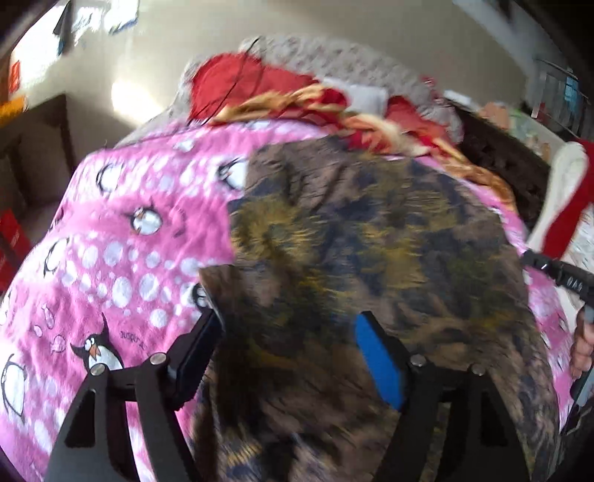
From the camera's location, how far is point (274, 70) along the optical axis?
0.570 metres

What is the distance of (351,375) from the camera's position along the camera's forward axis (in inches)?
5.05

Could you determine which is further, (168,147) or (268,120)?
(268,120)

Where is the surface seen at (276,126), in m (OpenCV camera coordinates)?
(-0.017, -0.191, 0.304)

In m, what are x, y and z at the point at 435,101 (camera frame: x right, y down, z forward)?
(0.735, -0.755, 0.759)

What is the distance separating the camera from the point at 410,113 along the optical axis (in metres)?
0.735

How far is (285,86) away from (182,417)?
2.546ft

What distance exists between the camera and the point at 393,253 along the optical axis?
7.89 inches

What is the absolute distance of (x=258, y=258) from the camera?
165mm

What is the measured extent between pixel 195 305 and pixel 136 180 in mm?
178

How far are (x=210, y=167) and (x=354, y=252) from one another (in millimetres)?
179

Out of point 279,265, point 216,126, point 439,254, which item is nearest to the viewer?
point 279,265

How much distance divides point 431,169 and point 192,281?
0.369 m

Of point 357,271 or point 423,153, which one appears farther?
point 423,153

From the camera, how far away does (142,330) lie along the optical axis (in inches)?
5.09

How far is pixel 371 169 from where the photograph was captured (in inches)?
9.83

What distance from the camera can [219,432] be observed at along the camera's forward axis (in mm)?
92
